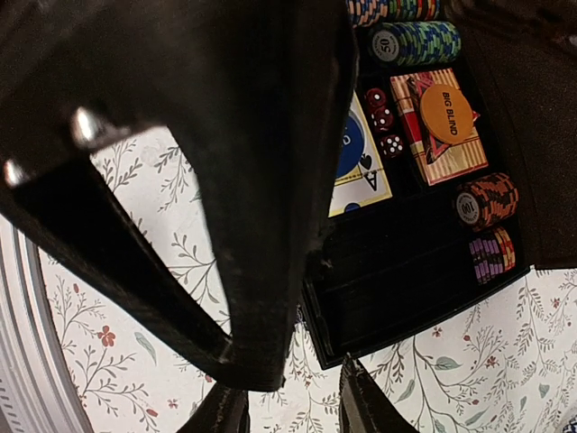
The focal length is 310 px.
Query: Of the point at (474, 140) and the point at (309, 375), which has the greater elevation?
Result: point at (474, 140)
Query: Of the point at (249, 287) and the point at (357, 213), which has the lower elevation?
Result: point at (357, 213)
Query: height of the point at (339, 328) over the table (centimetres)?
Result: 1.9
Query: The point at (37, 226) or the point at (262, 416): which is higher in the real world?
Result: point at (37, 226)
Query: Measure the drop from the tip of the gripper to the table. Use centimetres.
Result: 13.6
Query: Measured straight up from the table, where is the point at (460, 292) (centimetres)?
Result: 2.4
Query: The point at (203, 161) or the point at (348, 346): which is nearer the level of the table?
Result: point at (348, 346)
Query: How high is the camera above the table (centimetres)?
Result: 23.1
